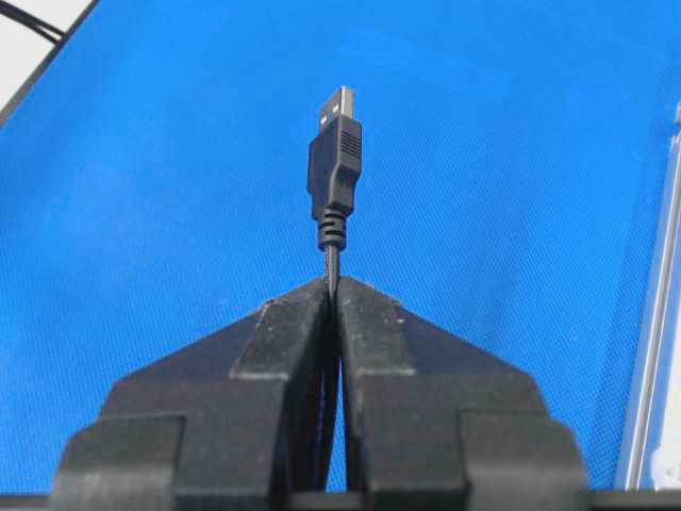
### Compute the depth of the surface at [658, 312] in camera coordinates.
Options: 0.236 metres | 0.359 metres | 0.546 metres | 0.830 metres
0.236 metres

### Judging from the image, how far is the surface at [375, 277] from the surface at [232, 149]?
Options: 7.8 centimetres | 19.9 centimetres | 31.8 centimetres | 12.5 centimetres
7.8 centimetres

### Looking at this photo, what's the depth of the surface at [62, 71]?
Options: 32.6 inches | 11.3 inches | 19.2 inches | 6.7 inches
11.3 inches

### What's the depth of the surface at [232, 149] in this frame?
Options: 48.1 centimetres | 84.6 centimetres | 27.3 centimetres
27.3 centimetres

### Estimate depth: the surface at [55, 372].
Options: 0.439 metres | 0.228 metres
0.228 metres

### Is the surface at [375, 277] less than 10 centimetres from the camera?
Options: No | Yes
No

